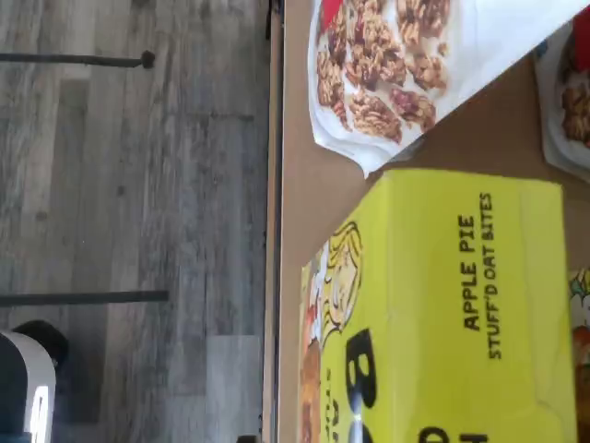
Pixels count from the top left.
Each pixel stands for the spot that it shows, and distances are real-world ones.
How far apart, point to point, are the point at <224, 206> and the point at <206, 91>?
23.7 centimetres

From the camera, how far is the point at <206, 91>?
109.0 centimetres

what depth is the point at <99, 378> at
94.2 centimetres

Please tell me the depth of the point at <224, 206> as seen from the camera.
103.5 centimetres

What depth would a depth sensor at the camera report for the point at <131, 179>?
103.4 centimetres

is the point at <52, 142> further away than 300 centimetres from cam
no

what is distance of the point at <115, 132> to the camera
105.6 centimetres

